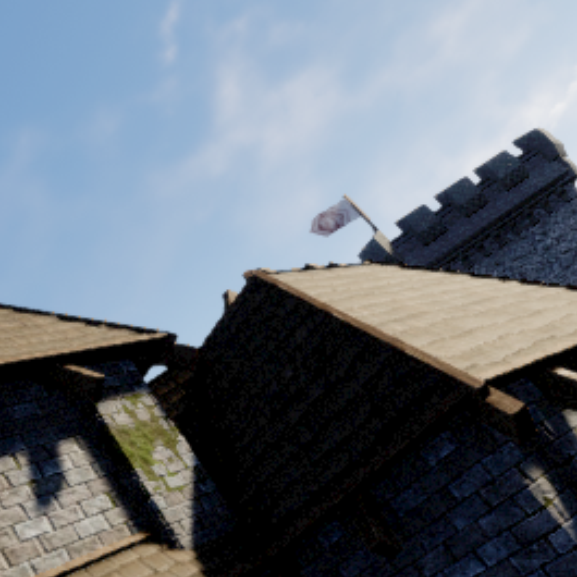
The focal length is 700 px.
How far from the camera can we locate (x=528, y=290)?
11.0m

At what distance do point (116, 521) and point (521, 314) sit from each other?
5302mm

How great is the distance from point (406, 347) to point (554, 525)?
1847mm

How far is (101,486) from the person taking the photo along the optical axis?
7128 mm

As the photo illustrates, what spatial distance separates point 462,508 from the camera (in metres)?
6.40

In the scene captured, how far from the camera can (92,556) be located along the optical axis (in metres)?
6.39

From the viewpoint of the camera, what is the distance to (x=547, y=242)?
3870cm

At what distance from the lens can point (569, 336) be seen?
26.6 ft

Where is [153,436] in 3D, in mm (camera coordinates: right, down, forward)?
(-1598, 1761, 7849)

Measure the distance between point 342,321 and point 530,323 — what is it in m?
2.34

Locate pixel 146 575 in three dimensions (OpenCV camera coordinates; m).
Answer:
(-1.38, 2.83, 6.40)

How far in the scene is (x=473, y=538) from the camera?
20.9 ft

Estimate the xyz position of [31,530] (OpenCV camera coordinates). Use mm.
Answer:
(-2504, 2378, 6231)

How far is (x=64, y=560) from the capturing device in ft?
20.4

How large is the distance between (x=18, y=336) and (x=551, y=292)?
7.51 meters

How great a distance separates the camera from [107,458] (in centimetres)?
747

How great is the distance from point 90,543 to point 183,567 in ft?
3.20
